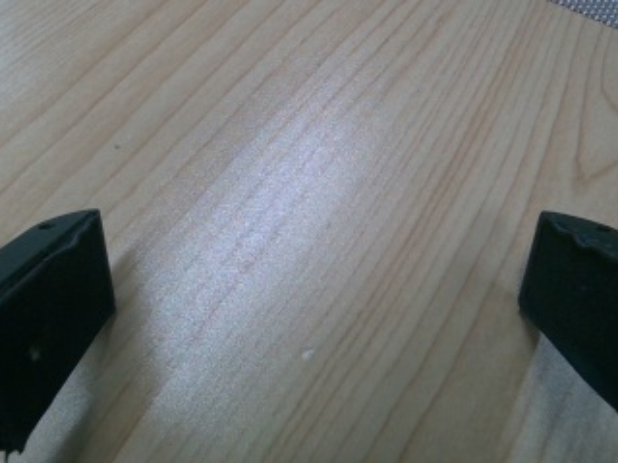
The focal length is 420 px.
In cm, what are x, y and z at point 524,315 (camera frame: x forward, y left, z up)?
(9.8, -4.9, -1.9)

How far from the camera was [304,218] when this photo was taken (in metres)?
0.10

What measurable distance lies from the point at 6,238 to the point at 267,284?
0.06 m

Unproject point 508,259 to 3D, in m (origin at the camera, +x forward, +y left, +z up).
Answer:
(0.104, -0.048, -0.007)

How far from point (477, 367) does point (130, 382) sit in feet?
0.25

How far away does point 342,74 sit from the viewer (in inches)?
4.85

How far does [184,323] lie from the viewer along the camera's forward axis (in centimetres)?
9.3

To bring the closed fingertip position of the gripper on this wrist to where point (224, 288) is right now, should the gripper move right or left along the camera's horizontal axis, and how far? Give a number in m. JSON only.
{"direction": "left", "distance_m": 0.024}

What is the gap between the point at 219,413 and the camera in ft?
0.28

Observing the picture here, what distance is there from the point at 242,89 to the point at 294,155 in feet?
0.09

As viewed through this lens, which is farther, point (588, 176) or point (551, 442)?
point (588, 176)

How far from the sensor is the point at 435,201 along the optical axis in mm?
109

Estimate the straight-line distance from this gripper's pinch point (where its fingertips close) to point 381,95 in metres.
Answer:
0.04

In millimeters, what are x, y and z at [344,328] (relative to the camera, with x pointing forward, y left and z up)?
(95, -8, -22)

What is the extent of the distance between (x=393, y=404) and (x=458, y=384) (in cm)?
1.5

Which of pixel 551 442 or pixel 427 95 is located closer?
pixel 551 442

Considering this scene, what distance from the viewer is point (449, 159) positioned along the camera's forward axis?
4.48 inches

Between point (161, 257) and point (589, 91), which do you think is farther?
point (589, 91)

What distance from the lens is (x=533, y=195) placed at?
0.11 m

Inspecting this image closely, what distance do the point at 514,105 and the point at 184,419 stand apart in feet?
0.39

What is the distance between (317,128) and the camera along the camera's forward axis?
0.12m

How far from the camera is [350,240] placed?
0.10 meters

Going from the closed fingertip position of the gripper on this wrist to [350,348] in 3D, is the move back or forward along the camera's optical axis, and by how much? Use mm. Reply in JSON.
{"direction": "back", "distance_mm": 19}

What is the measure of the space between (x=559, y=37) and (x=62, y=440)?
17.2 centimetres

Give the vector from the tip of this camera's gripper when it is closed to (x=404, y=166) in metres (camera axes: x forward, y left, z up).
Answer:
(0.000, -0.020, 0.019)
